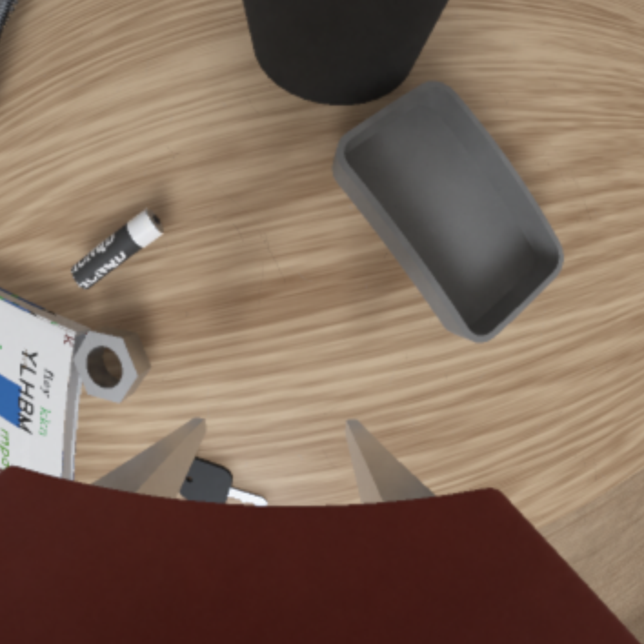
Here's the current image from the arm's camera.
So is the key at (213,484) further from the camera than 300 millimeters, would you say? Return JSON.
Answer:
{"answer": false}
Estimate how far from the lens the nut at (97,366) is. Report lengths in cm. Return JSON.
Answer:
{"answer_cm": 15.9}
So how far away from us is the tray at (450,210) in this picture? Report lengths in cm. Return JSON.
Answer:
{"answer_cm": 16.3}
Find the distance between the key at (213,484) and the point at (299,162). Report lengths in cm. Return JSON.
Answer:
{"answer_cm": 16.7}
